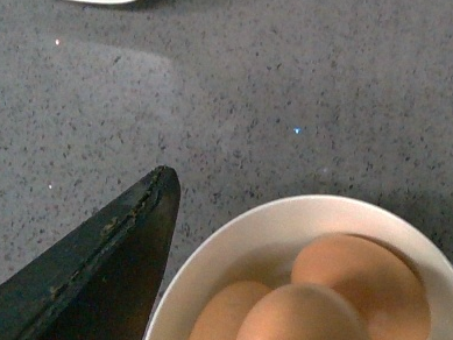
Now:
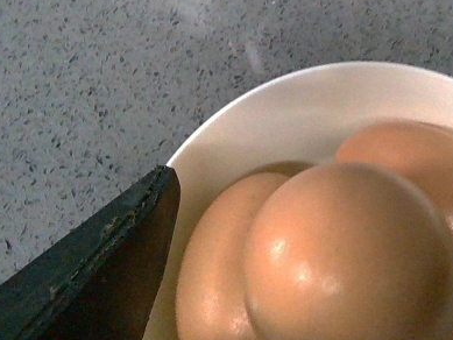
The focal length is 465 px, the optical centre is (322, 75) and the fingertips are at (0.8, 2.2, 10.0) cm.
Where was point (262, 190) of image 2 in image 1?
[241, 299]
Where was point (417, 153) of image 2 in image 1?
[352, 262]
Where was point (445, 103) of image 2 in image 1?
[370, 225]
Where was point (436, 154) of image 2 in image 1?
[364, 263]
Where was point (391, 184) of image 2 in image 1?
[327, 301]
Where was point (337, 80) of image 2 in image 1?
[293, 211]
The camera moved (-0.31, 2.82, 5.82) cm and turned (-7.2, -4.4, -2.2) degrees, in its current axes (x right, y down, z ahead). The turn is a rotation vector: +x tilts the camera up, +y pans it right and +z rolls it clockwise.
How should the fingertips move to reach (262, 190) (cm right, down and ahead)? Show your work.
In image 1: (241, 299)
Lens distortion: small
Corrected for the turn = (241, 299) rotated by (7.2, 4.4, 2.2) degrees = (274, 226)
Shift in y = 226 - 190 = 36 px
Pixels from centre = 226 - 75 = 151 px
Depth = (focal length · move down - pixels from centre · move ahead) / shift = (465 · 2.82 - 151 · 5.82) / 36 = (1311.3 - 878.82) / 36 = 432.48 / 36 = 12.0 cm
Right of the camera = (x - centre x) · depth / focal length = (262 - 322) · 12.0 / 465 = -1.5 cm
Down from the camera = (y - centre y) · depth / focal length = (190 - 75) · 12.0 / 465 = 3.0 cm
From the fingertips = (right, down, depth) - fingertips = (-1.5, 3.0, 12.0) - (0.8, 2.2, 10.0) = (-2.3, 0.8, 2.0) cm
Between the fingers? maybe
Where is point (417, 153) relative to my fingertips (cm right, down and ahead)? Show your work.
In image 1: (352, 262)
Lens distortion: small
Corrected for the turn = (352, 262) rotated by (7.2, 4.4, 2.2) degrees = (380, 200)
Shift in y = 200 - 153 = 47 px
Pixels from centre = 200 - 75 = 125 px
Depth = (focal length · move down - pixels from centre · move ahead) / shift = (465 · 2.82 - 125 · 5.82) / 47 = (1311.3 - 727.5) / 47 = 583.8 / 47 = 12.4 cm
Right of the camera = (x - centre x) · depth / focal length = (417 - 322) · 12.4 / 465 = 2.5 cm
Down from the camera = (y - centre y) · depth / focal length = (153 - 75) · 12.4 / 465 = 2.1 cm
From the fingertips = (right, down, depth) - fingertips = (2.5, 2.1, 12.4) - (0.8, 2.2, 10.0) = (1.7, -0.1, 2.4) cm
Between the fingers? no
